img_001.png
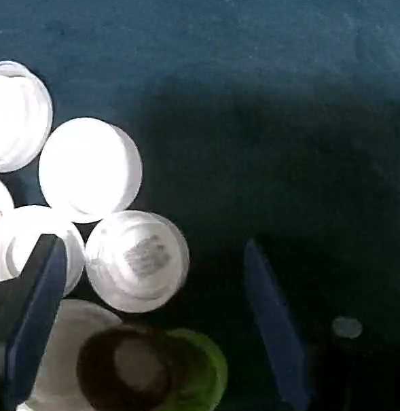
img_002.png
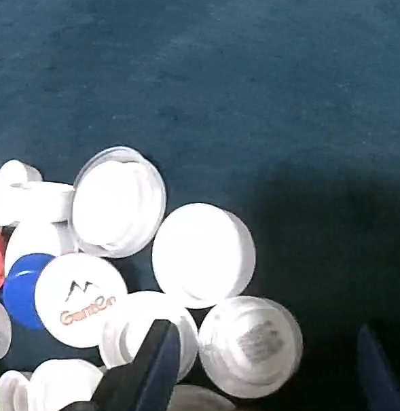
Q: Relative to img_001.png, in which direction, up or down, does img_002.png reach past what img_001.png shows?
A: up
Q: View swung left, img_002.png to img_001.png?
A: no
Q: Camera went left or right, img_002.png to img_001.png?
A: right
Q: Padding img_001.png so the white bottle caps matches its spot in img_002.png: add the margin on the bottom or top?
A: top
